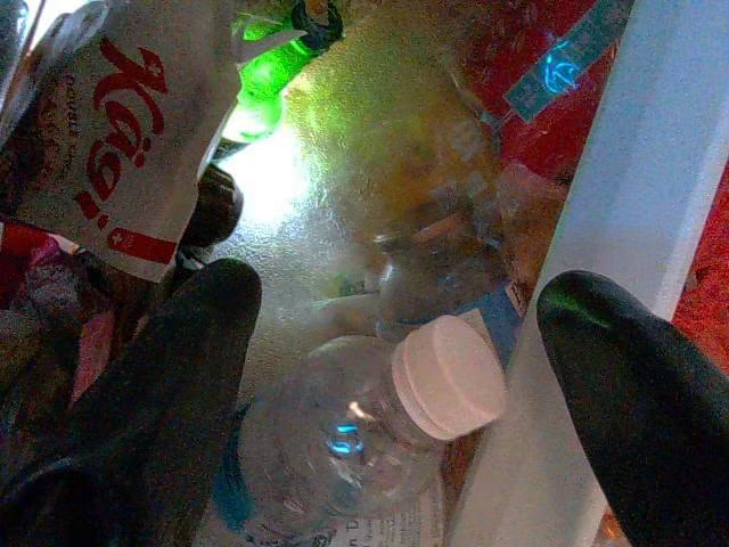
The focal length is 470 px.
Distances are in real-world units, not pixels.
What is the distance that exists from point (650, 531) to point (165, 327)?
7.9 cm

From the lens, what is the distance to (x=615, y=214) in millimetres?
123

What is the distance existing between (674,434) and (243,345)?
0.073 meters

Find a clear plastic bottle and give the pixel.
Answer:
[342, 438]

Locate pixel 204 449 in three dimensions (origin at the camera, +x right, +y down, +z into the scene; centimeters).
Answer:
(-2.5, 2.8, 7.2)

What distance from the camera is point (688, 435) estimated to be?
2.30 inches

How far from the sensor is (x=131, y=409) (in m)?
0.059

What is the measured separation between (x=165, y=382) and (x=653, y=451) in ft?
0.228

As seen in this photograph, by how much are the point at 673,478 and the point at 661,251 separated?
0.233ft

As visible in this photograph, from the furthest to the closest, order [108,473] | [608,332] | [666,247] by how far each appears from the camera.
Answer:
[666,247] > [608,332] > [108,473]

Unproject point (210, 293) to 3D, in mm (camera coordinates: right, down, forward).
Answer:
(-28, 4, 83)

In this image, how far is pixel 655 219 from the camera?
0.118 meters

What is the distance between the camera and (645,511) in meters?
0.068

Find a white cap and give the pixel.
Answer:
(449, 377)

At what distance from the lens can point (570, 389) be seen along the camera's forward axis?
0.092 metres

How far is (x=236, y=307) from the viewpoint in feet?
0.283

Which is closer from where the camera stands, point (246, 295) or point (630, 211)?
point (246, 295)

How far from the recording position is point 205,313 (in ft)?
0.252

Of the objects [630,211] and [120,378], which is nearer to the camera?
[120,378]
